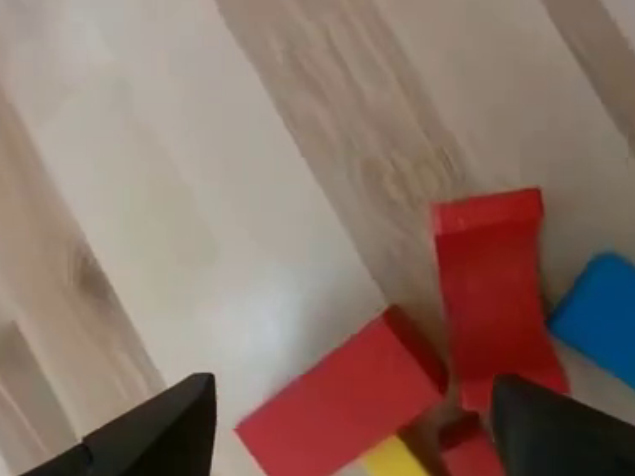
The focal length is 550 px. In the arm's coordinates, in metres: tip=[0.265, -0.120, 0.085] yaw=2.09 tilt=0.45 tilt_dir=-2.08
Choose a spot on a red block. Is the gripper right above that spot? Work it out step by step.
Red block: pixel (376, 381)
Spot straight below the gripper: (389, 375)
Gap right in the image ≈ -0.003 m
Gap up in the image ≈ -0.002 m
Image right, in the arm's axes = (cos(yaw), sin(yaw)) = (cos(2.09), sin(2.09)) = (-0.496, 0.868)
Image up, in the arm's axes = (-sin(yaw), cos(yaw)) = (-0.868, -0.496)
Move = gap right · image right + gap up · image up = -0.003 · (-0.496, 0.868) + (-0.002) · (-0.868, -0.496) = (0.003, -0.002) m
Target = tip + move = (0.265, -0.120) + (0.003, -0.002) = (0.268, -0.122) m
Length of the move = √(0.003² + (-0.002)²) = 0.004 m
Lined up (within 0.02 m)? 0.004 < 0.02, so yes
